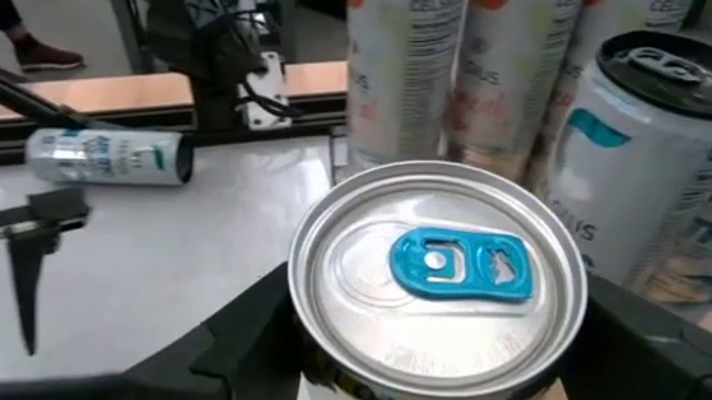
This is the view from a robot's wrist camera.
Which one is deeper in the image, point column 614, row 340 or point column 477, row 126?
Answer:
point column 477, row 126
Tell me the distance from the camera to point column 444, row 144.
Answer:
~320 mm
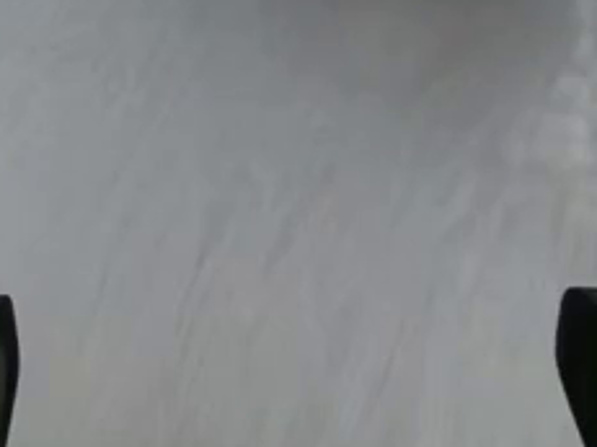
Tell me the distance from the camera to point column 533, row 332.
Answer:
~267 mm
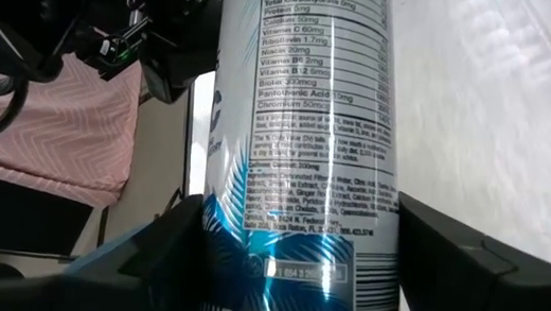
Tell me the distance from the camera to point column 310, row 294.
Answer:
~73 mm
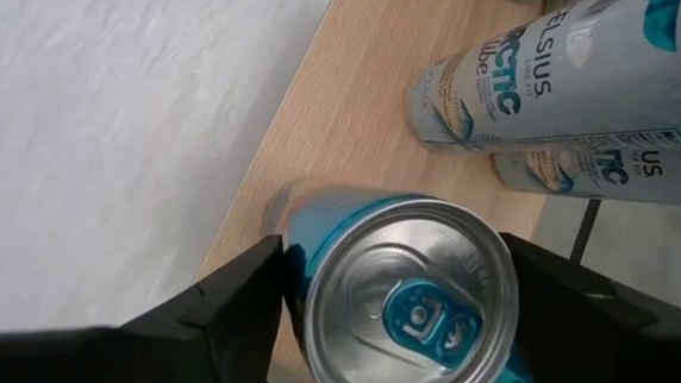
Tell me the distance from the camera to point column 5, row 339.
Answer:
~36 mm
